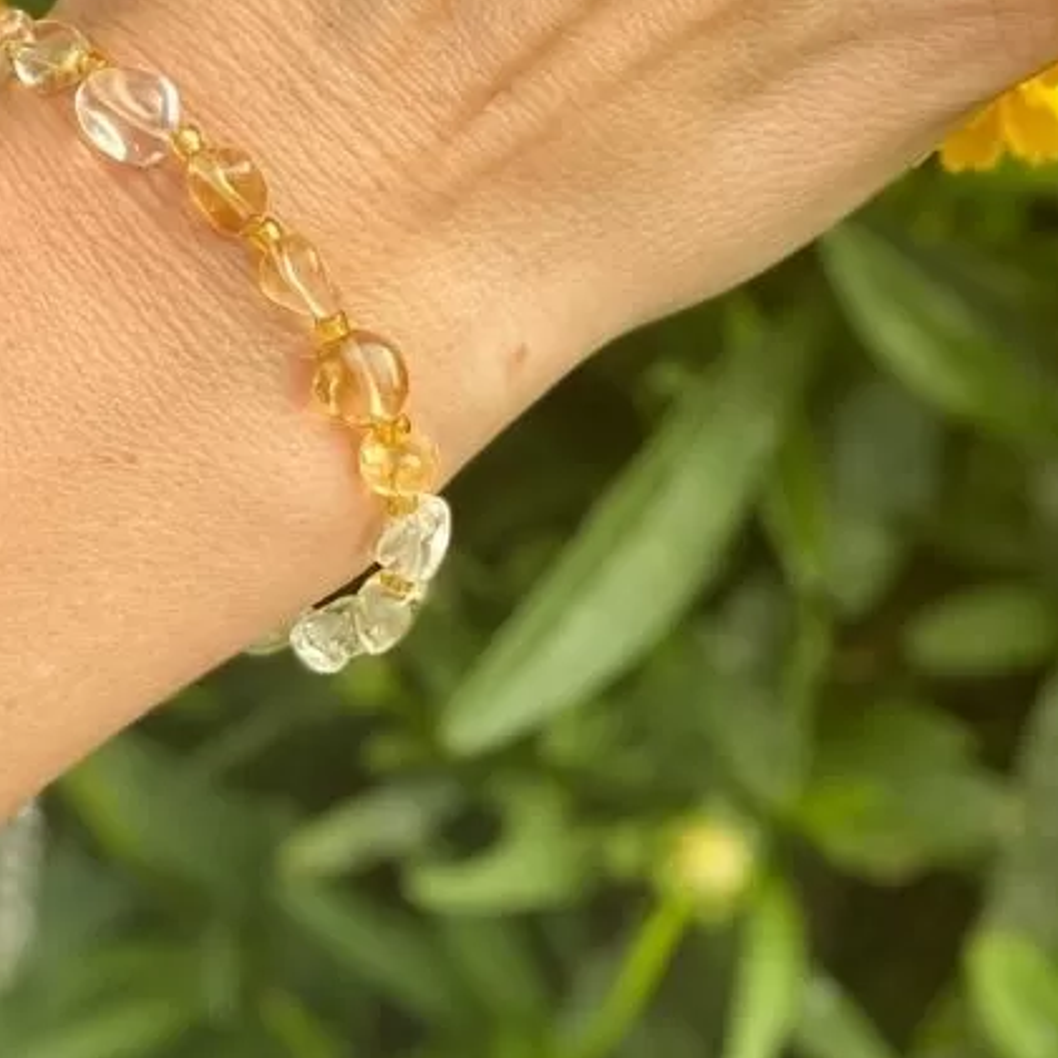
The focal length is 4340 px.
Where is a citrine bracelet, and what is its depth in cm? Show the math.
Location: (278, 273)
Endpoints: (23, 11), (429, 585)
Span in pixels = √((429 − 23)² + (585 − 11)²) = 703 px
Physical span ≈ 6.0 cm
Distance from the camera = focal length × physical span / span in pixels = 4340 × 6.0 / 703 = 37.0 cm
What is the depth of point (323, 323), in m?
0.371
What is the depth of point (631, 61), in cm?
37.1
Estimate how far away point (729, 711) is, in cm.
45.6
